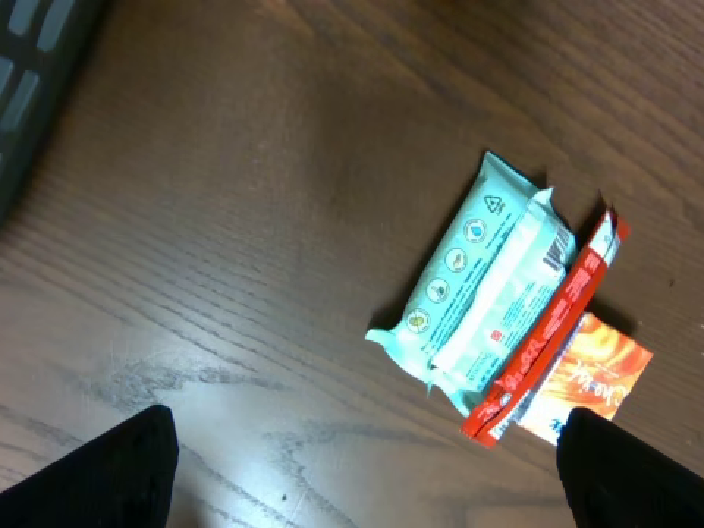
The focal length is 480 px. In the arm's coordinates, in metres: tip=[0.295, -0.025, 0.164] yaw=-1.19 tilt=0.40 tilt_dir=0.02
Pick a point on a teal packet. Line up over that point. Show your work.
Teal packet: pixel (493, 276)
Spot straight below the gripper: (316, 299)
Offset right in the image ≈ 0.092 m
Offset up in the image ≈ 0.016 m
Image right, in the arm's axes = (cos(yaw), sin(yaw)) = (cos(-1.19), sin(-1.19)) = (0.372, -0.928)
Image up, in the arm's axes = (-sin(yaw), cos(yaw)) = (0.928, 0.372)
Move = offset right × image right + offset up × image up = 0.092 × (0.372, -0.928) + 0.016 × (0.928, 0.372) = (0.049, -0.079) m
New position = tip + move = (0.295, -0.025) + (0.049, -0.079) = (0.344, -0.104) m
Length of the move = √(0.049² + (-0.079)²) = 0.093 m
Already lined up (within 0.02 m)? 0.093 ≥ 0.02, so no
